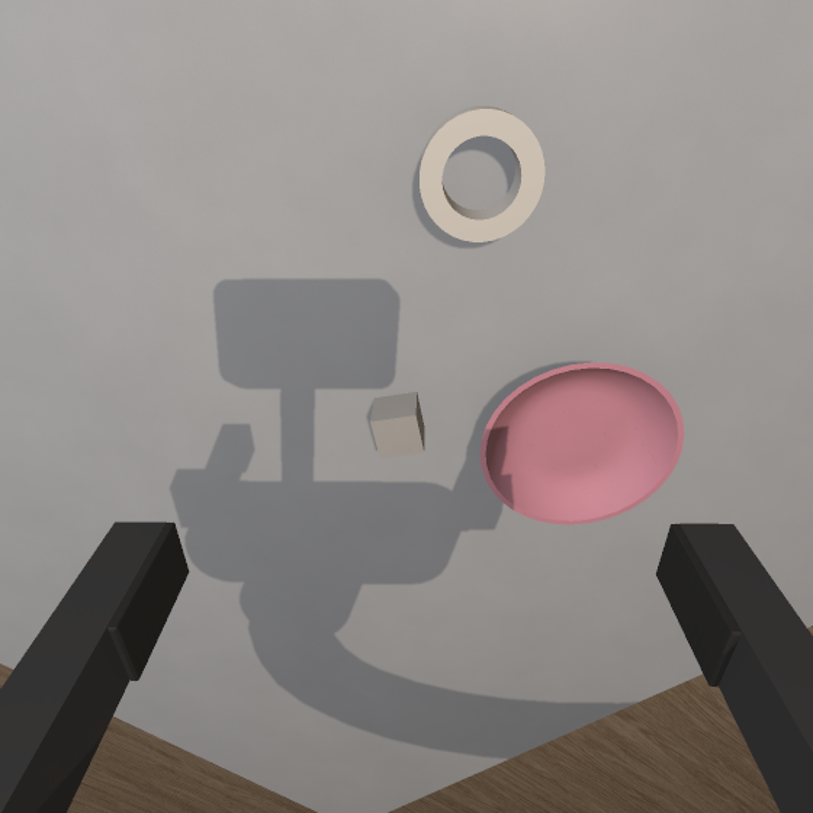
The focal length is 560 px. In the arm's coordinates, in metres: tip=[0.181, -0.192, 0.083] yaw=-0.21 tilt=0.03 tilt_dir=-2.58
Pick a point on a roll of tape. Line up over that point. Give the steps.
Roll of tape: at (516, 196)
Going straight down, the gripper lands at: (426, 291)
Gap right in the image ≈ 0.037 m
Gap up in the image ≈ 0.048 m
Image right, in the arm's axes = (cos(yaw), sin(yaw)) = (cos(-0.21), sin(-0.21)) = (0.978, -0.208)
Image up, in the arm's axes = (-sin(yaw), cos(yaw)) = (0.208, 0.978)
Move = gap right × image right + gap up × image up = 0.037 × (0.978, -0.208) + 0.048 × (0.208, 0.978) = (0.046, 0.039) m
Target = tip + move = (0.181, -0.192) + (0.046, 0.039) = (0.227, -0.153) m
Length of the move = √(0.046² + 0.039²) = 0.060 m
Lined up before the move (within 0.02 m)? 0.060 ≥ 0.02, so no
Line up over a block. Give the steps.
Block: at (398, 426)
Going straight down, the gripper lands at: (426, 291)
Gap right in the image ≈ -0.013 m
Gap up in the image ≈ -0.063 m
Image right, in the arm's axes = (cos(yaw), sin(yaw)) = (cos(-0.21), sin(-0.21)) = (0.978, -0.208)
Image up, in the arm's axes = (-sin(yaw), cos(yaw)) = (0.208, 0.978)
Move = gap right × image right + gap up × image up = -0.013 × (0.978, -0.208) + (-0.063) × (0.208, 0.978) = (-0.026, -0.059) m
Target = tip + move = (0.181, -0.192) + (-0.026, -0.059) = (0.155, -0.251) m
Length of the move = √((-0.026)² + (-0.059)²) = 0.064 m
Lined up before the move (within 0.02 m)? 0.064 ≥ 0.02, so no
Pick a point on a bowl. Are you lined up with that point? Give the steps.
Bowl: at (582, 443)
Going straight down, the gripper lands at: (426, 291)
Gap right in the image ≈ 0.088 m
Gap up in the image ≈ -0.087 m
Image right, in the arm's axes = (cos(yaw), sin(yaw)) = (cos(-0.21), sin(-0.21)) = (0.978, -0.208)
Image up, in the arm's axes = (-sin(yaw), cos(yaw)) = (0.208, 0.978)
Move = gap right × image right + gap up × image up = 0.088 × (0.978, -0.208) + (-0.087) × (0.208, 0.978) = (0.068, -0.103) m
Target = tip + move = (0.181, -0.192) + (0.068, -0.103) = (0.249, -0.295) m
Length of the move = √(0.068² + (-0.103)²) = 0.123 m
Lined up (within 0.02 m)? 0.123 ≥ 0.02, so no
